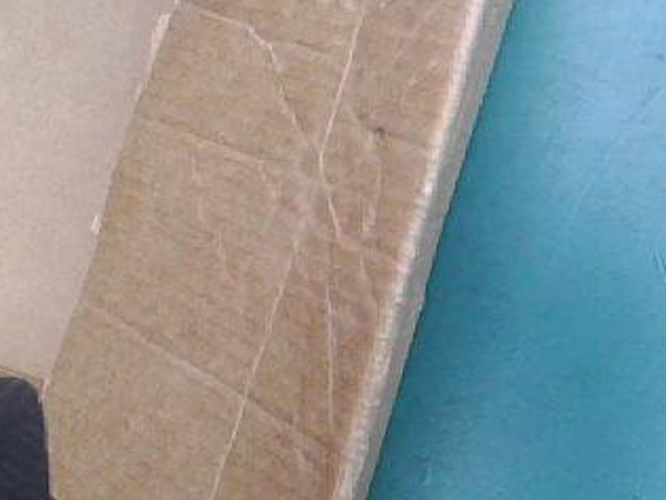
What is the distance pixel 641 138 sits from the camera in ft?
0.93

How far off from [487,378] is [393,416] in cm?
2.9

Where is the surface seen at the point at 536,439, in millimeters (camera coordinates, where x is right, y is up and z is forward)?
(57, -53, 294)

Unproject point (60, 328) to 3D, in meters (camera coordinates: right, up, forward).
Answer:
(-0.083, -0.023, 0.324)

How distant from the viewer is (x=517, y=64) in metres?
0.29

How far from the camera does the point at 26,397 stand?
0.12 metres

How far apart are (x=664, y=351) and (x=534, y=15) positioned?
0.10 m

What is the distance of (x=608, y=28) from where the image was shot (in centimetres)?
28.6

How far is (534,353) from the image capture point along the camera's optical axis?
293 millimetres

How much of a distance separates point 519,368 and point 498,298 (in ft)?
0.07

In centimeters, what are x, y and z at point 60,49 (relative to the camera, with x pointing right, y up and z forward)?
(-8.4, 6.2, 32.0)

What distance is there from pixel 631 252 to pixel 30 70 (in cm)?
18.8

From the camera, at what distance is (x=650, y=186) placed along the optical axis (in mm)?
285

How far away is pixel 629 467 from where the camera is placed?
289 mm

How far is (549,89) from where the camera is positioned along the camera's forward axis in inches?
11.41

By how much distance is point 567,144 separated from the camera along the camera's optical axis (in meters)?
0.29

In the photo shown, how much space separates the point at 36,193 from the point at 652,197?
0.18 metres
